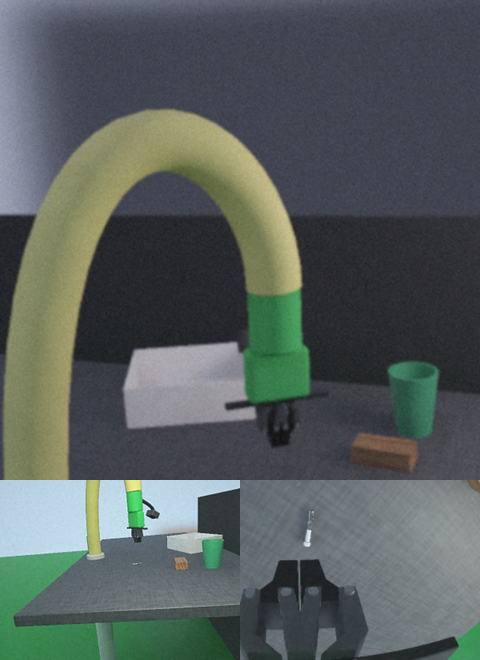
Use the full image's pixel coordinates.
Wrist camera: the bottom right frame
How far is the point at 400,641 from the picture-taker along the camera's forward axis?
0.37m

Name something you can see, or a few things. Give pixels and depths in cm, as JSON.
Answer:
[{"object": "bolt", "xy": [308, 529], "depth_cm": 18.7}]

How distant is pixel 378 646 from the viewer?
0.36 metres

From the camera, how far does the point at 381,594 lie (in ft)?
0.90

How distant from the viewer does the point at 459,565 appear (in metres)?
0.28

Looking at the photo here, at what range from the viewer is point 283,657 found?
0.33 m

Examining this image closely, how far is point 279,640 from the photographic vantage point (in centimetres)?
29.8

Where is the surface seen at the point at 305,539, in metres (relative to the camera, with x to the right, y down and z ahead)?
(-0.050, -0.027, 0.194)

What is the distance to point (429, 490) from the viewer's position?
199 mm

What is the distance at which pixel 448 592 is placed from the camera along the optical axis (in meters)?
0.31
